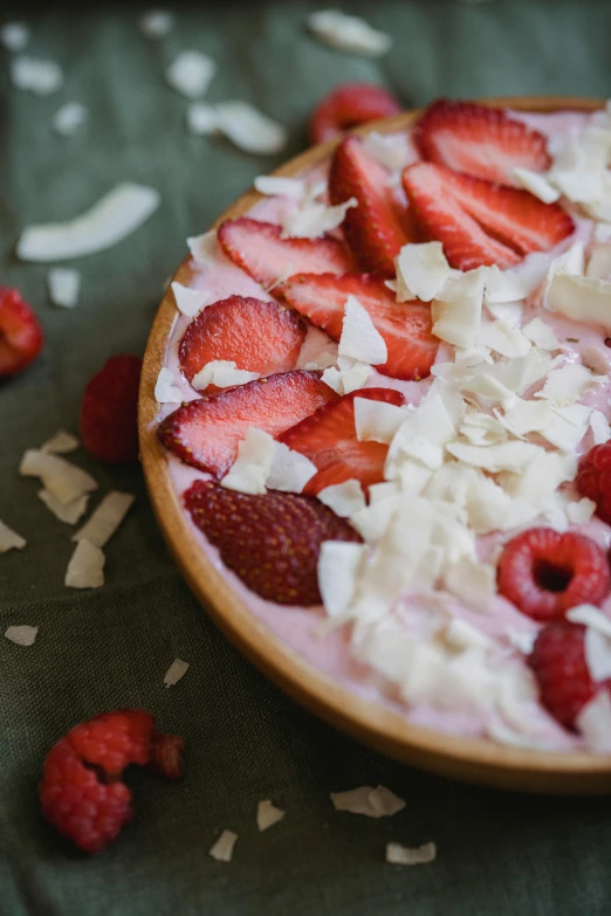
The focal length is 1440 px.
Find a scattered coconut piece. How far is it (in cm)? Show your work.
Position in the image: (91, 226)
Opposite edges: (19, 256), (159, 197)
Span in the image = √((159 − 19)² + (256 − 197)²) = 152 px
Physical span ≈ 3.6 cm
Depth = focal length × physical span ÷ span in the image = 1440 × 3.6 ÷ 152 = 34.1 cm
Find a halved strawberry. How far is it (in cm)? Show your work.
Position in the image: (237, 414)
Opposite edges: (166, 447), (323, 384)
Span in the image = √((323 − 166)² + (447 − 384)²) = 169 px
Physical span ≈ 3.0 cm
Depth = focal length × physical span ÷ span in the image = 1440 × 3.0 ÷ 169 = 25.6 cm
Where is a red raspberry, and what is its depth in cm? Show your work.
Position in the image: (95, 777)
Opposite edges: (67, 835), (128, 709)
Span in the image = √((128 − 67)² + (835 − 709)²) = 140 px
Physical span ≈ 2.4 cm
Depth = focal length × physical span ÷ span in the image = 1440 × 2.4 ÷ 140 = 24.7 cm
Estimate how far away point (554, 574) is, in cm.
24.4
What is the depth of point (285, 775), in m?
0.259
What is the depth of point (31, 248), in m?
0.336
